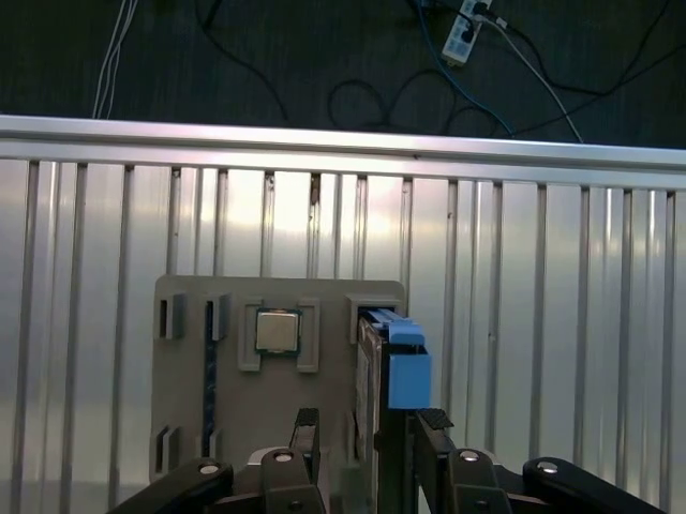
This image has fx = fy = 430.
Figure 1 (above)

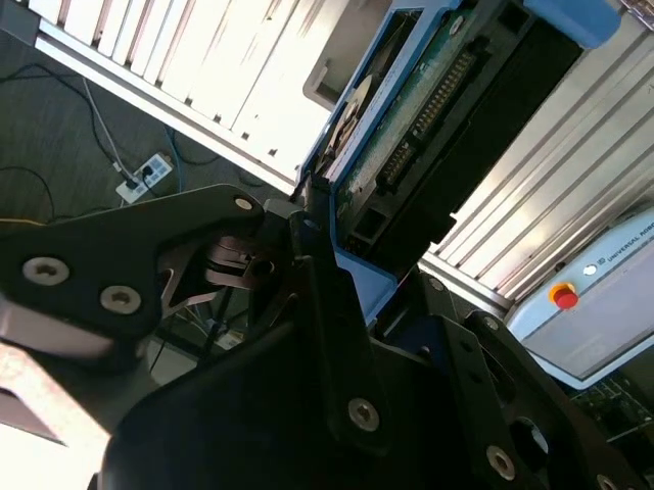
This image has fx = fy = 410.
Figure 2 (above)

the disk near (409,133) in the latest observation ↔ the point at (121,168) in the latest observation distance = 1.538 metres
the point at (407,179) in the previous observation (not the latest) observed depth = 0.374 metres
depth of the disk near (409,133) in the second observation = 0.118 metres
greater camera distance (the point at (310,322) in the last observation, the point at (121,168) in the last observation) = The point at (121,168) in the last observation
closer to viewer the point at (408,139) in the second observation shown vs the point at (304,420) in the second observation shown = The point at (304,420) in the second observation shown
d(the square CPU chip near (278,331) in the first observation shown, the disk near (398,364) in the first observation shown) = 0.157 metres
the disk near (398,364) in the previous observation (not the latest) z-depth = 0.205 metres
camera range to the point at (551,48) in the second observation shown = 0.101 metres
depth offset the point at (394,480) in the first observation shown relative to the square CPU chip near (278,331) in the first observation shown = -0.133 metres
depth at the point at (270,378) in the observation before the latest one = 0.351 metres
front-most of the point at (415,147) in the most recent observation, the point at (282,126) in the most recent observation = The point at (415,147) in the most recent observation
